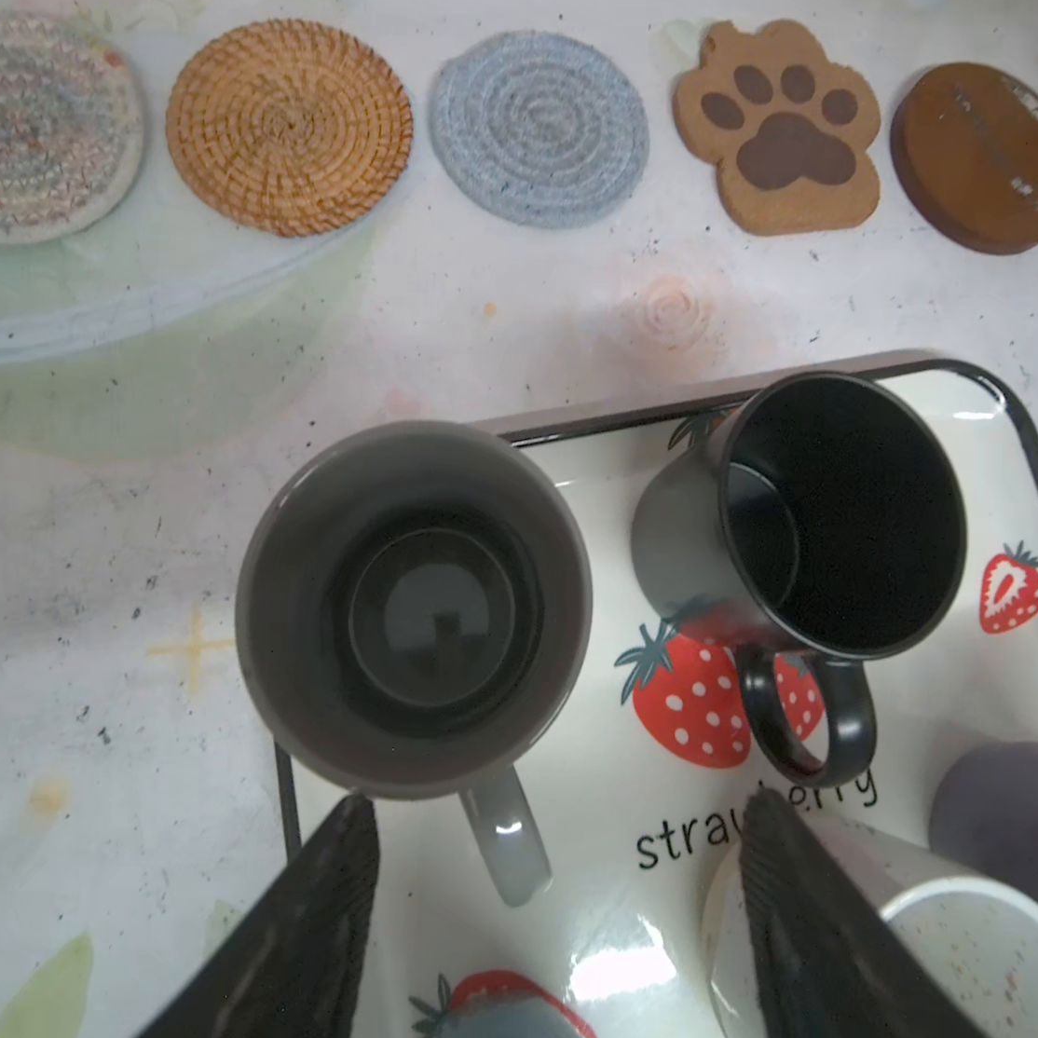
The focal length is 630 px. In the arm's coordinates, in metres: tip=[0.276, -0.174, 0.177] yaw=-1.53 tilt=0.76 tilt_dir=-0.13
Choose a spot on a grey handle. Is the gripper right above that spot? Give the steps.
Grey handle: at (502, 819)
Spot straight below the gripper: (520, 776)
Error right in the image ≈ -0.003 m
Error up in the image ≈ -0.010 m
Image right, in the arm's axes = (cos(yaw), sin(yaw)) = (cos(-1.53), sin(-1.53)) = (0.041, -0.999)
Image up, in the arm's axes = (-sin(yaw), cos(yaw)) = (0.999, 0.041)
Move = error right × image right + error up × image up = -0.003 × (0.041, -0.999) + (-0.010) × (0.999, 0.041) = (-0.010, 0.003) m
Target = tip + move = (0.276, -0.174) + (-0.010, 0.003) = (0.266, -0.171) m
Distance to move = √((-0.010)² + 0.003²) = 0.010 m
Lined up (within 0.02 m)? 0.010 < 0.02, so yes
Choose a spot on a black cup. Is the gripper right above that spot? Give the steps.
Black cup: at (800, 528)
Spot straight below the gripper: (520, 776)
Error right in the image ≈ 0.132 m
Error up in the image ≈ 0.077 m
Image right, in the arm's axes = (cos(yaw), sin(yaw)) = (cos(-1.53), sin(-1.53)) = (0.041, -0.999)
Image up, in the arm's axes = (-sin(yaw), cos(yaw)) = (0.999, 0.041)
Move = error right × image right + error up × image up = 0.132 × (0.041, -0.999) + 0.077 × (0.999, 0.041) = (0.082, -0.129) m
Target = tip + move = (0.276, -0.174) + (0.082, -0.129) = (0.358, -0.303) m
Distance to move = √(0.082² + (-0.129)²) = 0.153 m
Lined up (within 0.02 m)? 0.153 ≥ 0.02, so no
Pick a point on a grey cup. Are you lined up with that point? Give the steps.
Grey cup: at (415, 582)
Spot straight below the gripper: (520, 776)
Error right in the image ≈ -0.033 m
Error up in the image ≈ 0.054 m
Image right, in the arm's axes = (cos(yaw), sin(yaw)) = (cos(-1.53), sin(-1.53)) = (0.041, -0.999)
Image up, in the arm's axes = (-sin(yaw), cos(yaw)) = (0.999, 0.041)
Move = error right × image right + error up × image up = -0.033 × (0.041, -0.999) + 0.054 × (0.999, 0.041) = (0.053, 0.035) m
Target = tip + move = (0.276, -0.174) + (0.053, 0.035) = (0.329, -0.139) m
Distance to move = √(0.053² + 0.035²) = 0.064 m
Lined up (within 0.02 m)? 0.064 ≥ 0.02, so no
